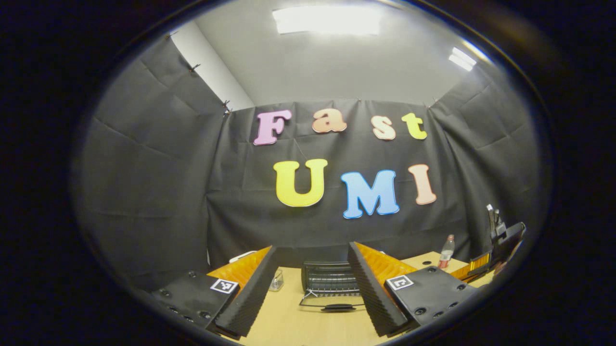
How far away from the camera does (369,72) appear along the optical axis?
188.5 cm

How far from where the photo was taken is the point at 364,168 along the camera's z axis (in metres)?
0.963

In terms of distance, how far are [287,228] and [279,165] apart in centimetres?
48.2

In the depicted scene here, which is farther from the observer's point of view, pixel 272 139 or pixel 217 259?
pixel 272 139

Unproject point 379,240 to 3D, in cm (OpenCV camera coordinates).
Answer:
(43.5, 45.4, 78.8)

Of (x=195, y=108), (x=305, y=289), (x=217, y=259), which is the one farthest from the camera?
(x=195, y=108)

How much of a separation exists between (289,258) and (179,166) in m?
0.971

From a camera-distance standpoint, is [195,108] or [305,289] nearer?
[305,289]

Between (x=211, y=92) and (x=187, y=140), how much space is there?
698mm

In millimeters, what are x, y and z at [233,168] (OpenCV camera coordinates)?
(-555, -60, 1052)

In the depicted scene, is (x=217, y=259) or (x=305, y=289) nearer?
(x=305, y=289)

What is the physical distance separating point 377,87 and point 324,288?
3141 millimetres

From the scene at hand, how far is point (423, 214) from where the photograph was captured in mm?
781

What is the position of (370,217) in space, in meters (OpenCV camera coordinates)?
(0.378, 0.290, 0.851)

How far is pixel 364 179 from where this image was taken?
0.940 meters

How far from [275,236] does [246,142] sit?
2.756 feet

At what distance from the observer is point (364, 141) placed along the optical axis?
1.035m

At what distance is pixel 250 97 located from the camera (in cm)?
271.5

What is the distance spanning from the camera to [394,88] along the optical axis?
6.741 ft

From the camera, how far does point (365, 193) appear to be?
0.906 m

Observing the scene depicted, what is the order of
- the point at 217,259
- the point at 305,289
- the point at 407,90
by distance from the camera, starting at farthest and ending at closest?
the point at 407,90 > the point at 217,259 > the point at 305,289

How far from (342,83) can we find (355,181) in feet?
7.671

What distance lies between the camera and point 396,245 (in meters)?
0.753
